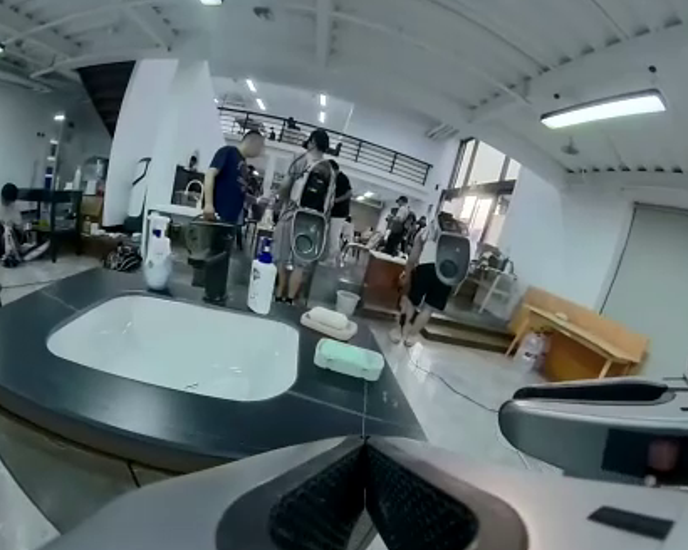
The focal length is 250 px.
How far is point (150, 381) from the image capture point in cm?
42.8

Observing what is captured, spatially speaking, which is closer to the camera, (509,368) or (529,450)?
(529,450)

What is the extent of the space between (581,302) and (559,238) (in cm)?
107.7

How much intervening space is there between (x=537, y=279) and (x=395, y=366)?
9.841ft

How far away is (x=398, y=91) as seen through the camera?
2.736m

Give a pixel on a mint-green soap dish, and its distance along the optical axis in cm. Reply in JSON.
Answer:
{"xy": [348, 358], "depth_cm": 42.0}

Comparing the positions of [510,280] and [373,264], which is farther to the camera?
[510,280]

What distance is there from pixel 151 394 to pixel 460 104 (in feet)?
12.319

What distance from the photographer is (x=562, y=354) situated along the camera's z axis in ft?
8.046

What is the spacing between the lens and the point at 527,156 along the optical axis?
2975 millimetres

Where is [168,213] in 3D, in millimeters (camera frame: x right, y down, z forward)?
(-1991, -744, 2622)

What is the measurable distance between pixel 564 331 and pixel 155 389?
333.7 centimetres

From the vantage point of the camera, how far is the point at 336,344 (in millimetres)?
458

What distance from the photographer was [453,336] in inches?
112.11

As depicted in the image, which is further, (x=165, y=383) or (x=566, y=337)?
(x=566, y=337)

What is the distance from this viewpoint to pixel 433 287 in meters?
2.218

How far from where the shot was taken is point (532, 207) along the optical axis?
3.724 metres

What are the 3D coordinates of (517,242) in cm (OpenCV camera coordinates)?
(301.1, -65.5, 390.8)
